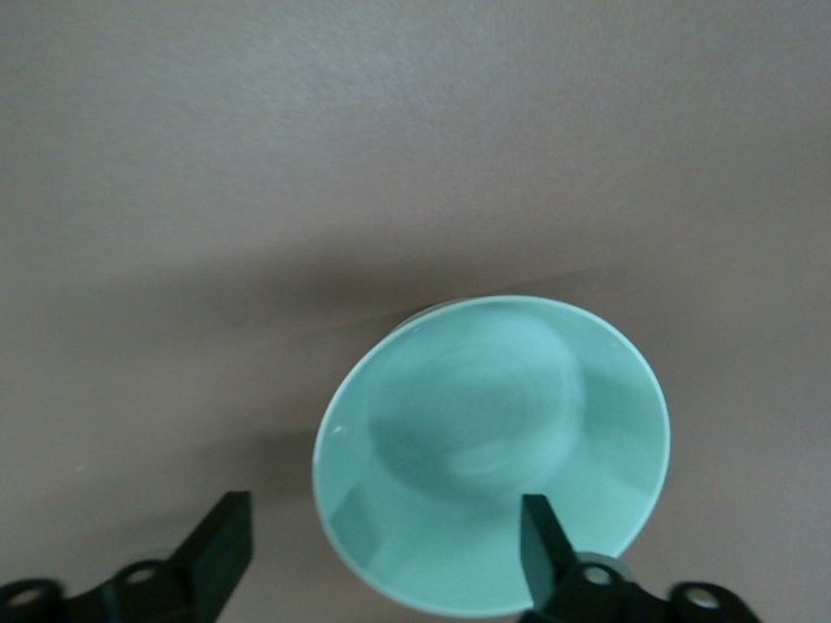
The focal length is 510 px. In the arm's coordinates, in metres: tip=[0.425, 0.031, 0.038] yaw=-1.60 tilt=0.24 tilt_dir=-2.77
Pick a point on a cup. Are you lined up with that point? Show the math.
Cup: pixel (491, 399)
Going straight down, the gripper lands at: (385, 455)
Error right in the picture: about 0.042 m
Error up in the picture: about 0.018 m
Picture right, in the arm's axes = (cos(yaw), sin(yaw)) = (cos(-1.60), sin(-1.60)) = (-0.029, -1.000)
Picture up, in the arm's axes = (-sin(yaw), cos(yaw)) = (1.000, -0.029)
Move = error right * picture right + error up * picture up = 0.042 * (-0.029, -1.000) + 0.018 * (1.000, -0.029) = (0.017, -0.043) m
Target = tip + move = (0.425, 0.031) + (0.017, -0.043) = (0.442, -0.012) m
Length of the move = sqrt(0.017^2 + (-0.043)^2) = 0.046 m
Lined up (within 0.02 m)? 0.046 >= 0.02, so no
